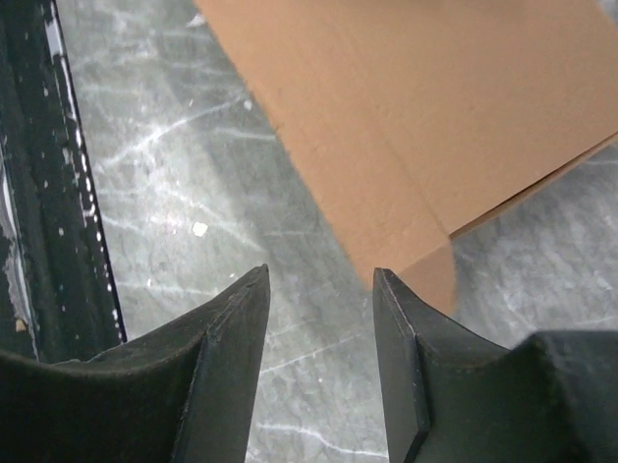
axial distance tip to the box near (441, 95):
16.0 cm
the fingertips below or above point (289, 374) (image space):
Above
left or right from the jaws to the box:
Right
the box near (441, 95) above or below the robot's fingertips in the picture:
Above
